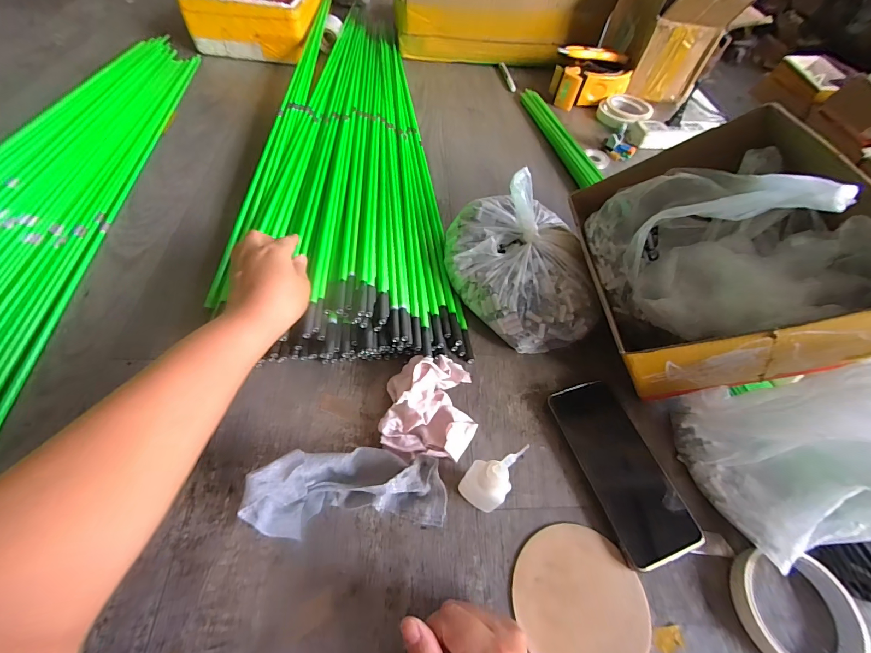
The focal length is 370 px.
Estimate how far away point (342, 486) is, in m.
0.273
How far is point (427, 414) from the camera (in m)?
0.336
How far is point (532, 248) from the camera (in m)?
0.357
